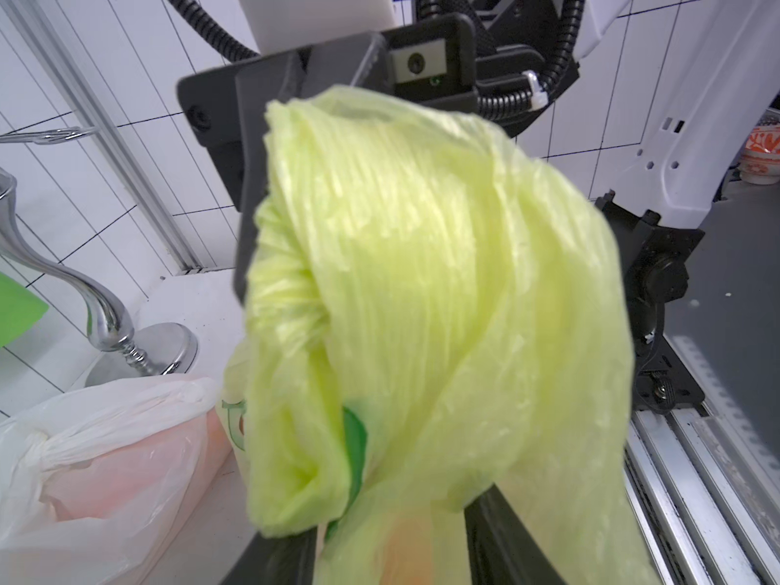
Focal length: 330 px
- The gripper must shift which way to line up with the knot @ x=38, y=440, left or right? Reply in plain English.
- The lateral correction needed for the knot @ x=38, y=440 is to the left.
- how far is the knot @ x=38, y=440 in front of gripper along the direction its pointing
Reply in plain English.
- The fingertips would draw level with the knot @ x=38, y=440 after a forward move of 0.134 meters.
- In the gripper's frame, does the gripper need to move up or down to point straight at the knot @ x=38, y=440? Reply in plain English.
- In the tool frame, pointing straight at the knot @ x=38, y=440 requires the gripper to move down.
